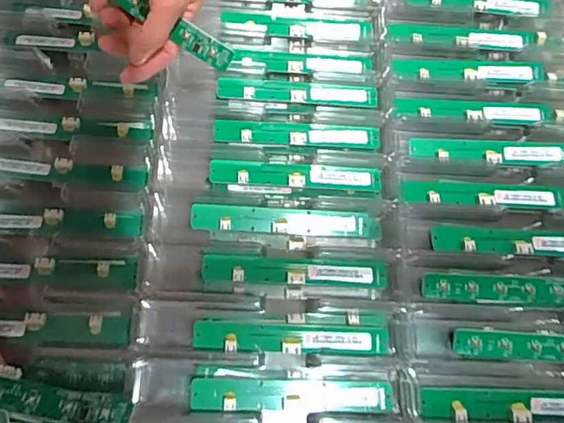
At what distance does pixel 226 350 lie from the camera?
0.37m

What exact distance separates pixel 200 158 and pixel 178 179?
0.03 meters

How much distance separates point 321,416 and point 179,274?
0.14 meters

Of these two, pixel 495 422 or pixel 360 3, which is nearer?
pixel 495 422

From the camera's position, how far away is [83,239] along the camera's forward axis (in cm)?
38.9

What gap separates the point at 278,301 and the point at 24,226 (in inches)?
7.99

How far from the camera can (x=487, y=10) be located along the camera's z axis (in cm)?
48.6

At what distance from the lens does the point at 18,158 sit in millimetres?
396

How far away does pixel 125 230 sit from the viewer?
0.40m

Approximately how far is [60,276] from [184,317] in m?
0.10

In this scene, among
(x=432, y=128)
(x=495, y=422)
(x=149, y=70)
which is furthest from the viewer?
(x=432, y=128)

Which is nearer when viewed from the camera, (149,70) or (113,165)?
(149,70)

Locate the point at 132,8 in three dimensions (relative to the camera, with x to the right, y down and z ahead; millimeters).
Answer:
(-107, -146, 339)

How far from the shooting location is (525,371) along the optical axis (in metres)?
0.41

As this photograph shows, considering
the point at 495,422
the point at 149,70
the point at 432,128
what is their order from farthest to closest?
the point at 432,128 > the point at 495,422 > the point at 149,70

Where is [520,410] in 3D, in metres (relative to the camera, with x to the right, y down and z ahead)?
(0.163, 0.133, 0.394)

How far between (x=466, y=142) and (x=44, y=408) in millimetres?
370

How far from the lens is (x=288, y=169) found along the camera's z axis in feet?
1.36

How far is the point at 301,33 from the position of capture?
1.475ft

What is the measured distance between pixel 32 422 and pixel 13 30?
316 millimetres

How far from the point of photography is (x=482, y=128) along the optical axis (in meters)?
0.45

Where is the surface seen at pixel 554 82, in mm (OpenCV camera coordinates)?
(250, -122, 476)
